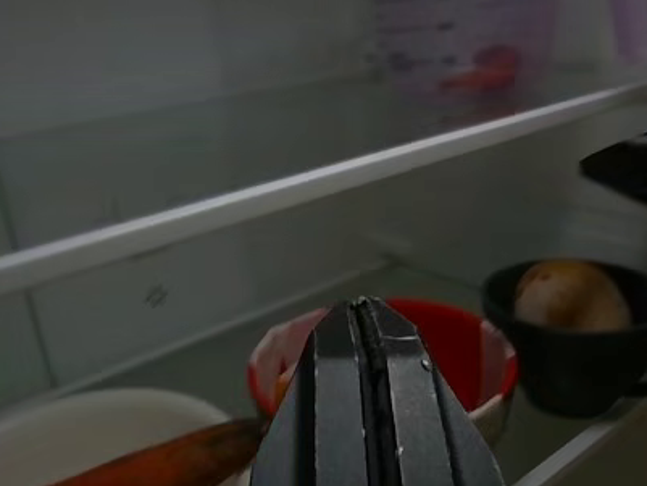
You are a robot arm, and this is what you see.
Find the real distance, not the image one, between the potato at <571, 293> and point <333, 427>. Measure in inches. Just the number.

12.5

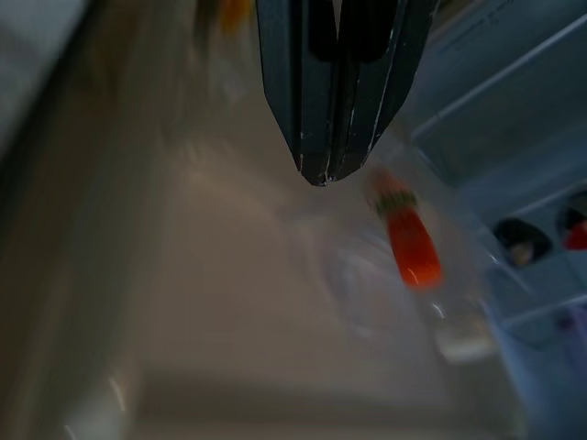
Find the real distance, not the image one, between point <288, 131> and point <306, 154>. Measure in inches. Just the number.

0.3

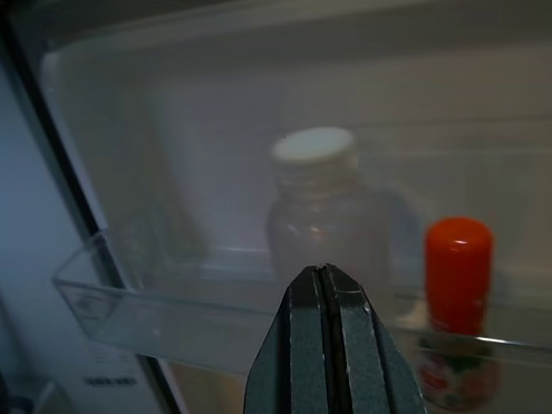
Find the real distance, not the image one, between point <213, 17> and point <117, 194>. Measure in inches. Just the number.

5.8

